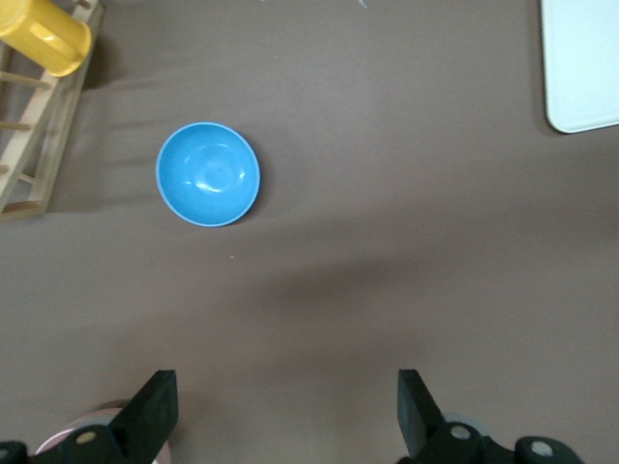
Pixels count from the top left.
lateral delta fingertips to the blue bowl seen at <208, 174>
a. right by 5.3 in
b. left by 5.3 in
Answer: b
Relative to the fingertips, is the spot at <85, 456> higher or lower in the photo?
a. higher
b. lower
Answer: b
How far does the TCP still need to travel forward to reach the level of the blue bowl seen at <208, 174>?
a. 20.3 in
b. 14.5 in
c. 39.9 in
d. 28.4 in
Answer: b
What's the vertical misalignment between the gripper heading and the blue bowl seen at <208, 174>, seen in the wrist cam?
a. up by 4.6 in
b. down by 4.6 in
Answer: a
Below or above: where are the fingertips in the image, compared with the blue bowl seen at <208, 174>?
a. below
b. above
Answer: a
